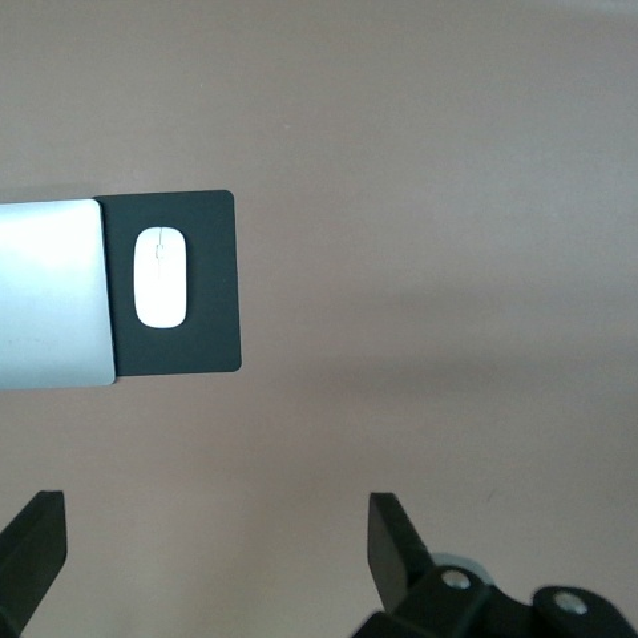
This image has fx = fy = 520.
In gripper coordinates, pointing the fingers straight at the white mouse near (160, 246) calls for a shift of 9 centimeters left and 11 centimeters up.
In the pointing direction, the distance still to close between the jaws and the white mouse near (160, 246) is 42 centimeters.
